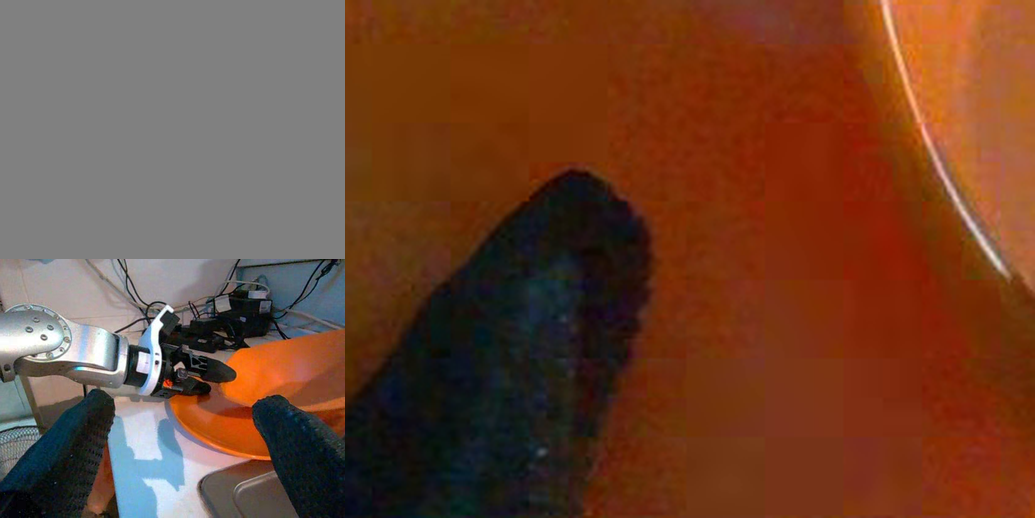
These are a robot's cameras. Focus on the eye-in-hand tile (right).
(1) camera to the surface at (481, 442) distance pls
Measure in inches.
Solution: 2.6 inches
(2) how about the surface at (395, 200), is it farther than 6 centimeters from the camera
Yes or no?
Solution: yes
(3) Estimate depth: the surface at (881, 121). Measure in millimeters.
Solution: 87 millimeters
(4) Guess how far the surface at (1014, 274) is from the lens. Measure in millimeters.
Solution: 85 millimeters
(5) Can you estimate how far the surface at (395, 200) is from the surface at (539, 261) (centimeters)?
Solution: 2.7 centimeters
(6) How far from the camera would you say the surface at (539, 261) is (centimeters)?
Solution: 8.0 centimeters
